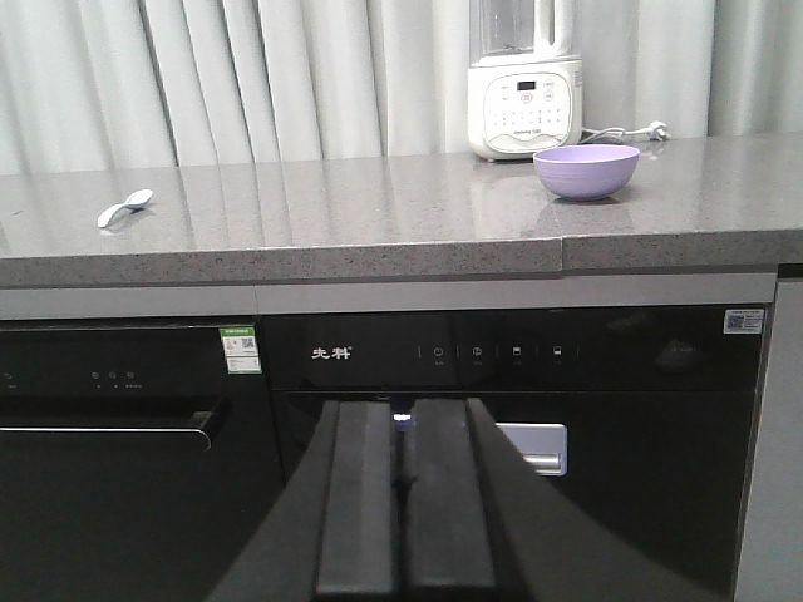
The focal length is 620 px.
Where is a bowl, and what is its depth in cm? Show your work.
Location: (584, 172)
Edge pixels: (537, 172), (632, 172)
Apparent size = 632 - 537 = 95 px
Physical size ~ 11.7 cm
Depth = focal length * physical size / apparent size = 620 * 11.7 / 95 = 76.4 cm
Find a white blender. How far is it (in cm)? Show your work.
Location: (525, 75)
Edge pixels: (468, 79), (581, 79)
Apparent size = 581 - 468 = 113 px
Physical size ~ 19.3 cm
Depth = focal length * physical size / apparent size = 620 * 19.3 / 113 = 105.9 cm
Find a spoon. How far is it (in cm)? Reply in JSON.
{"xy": [138, 200], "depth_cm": 98.5}
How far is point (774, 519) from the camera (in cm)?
78.5
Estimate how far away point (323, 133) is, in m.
1.359
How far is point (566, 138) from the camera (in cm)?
108.5
